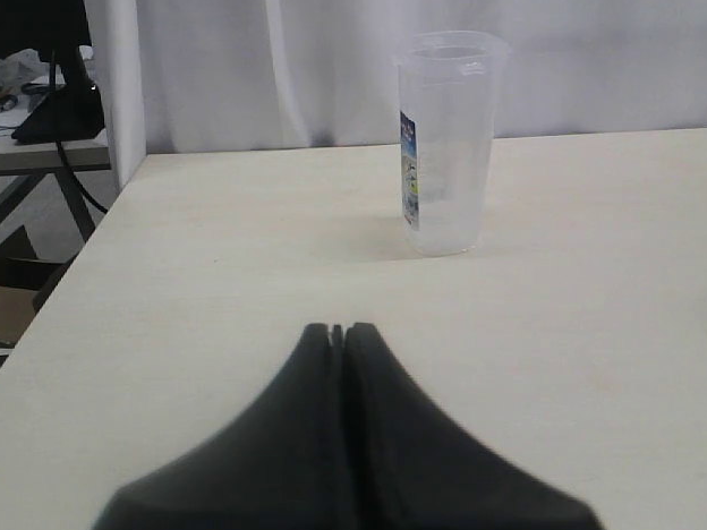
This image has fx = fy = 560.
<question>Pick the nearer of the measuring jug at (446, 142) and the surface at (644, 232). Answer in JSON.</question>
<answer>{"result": "measuring jug at (446, 142)"}</answer>
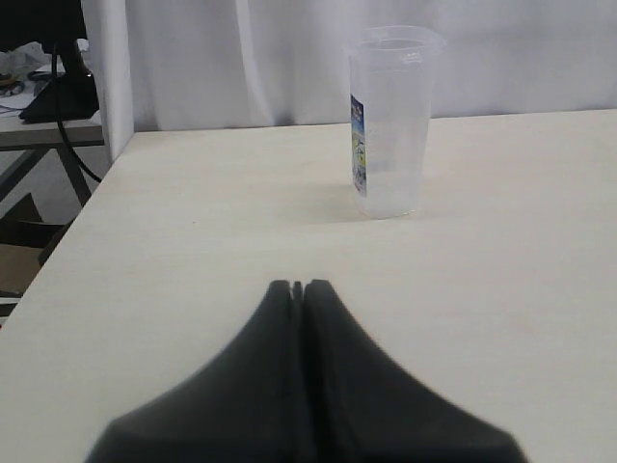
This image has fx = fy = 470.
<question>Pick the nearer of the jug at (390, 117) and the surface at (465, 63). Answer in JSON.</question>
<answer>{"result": "jug at (390, 117)"}</answer>
